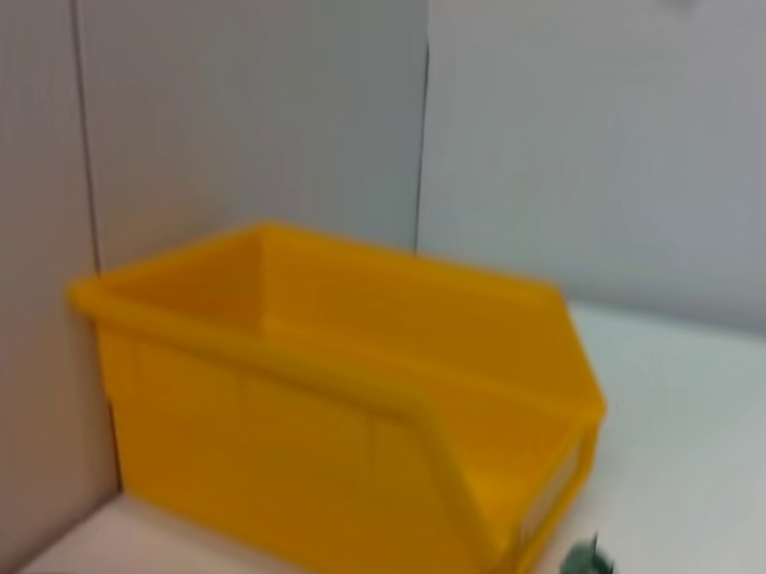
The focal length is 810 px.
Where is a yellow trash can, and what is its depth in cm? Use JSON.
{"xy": [377, 415], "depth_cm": 30.9}
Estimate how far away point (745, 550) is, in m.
0.407
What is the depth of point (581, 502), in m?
0.436
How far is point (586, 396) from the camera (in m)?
0.406
